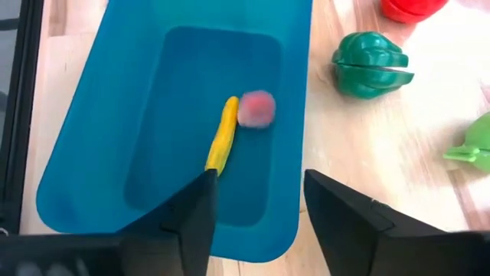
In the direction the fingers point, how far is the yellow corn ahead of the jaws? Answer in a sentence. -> That'd be 72 millimeters.
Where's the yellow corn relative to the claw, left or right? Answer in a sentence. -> That's left.
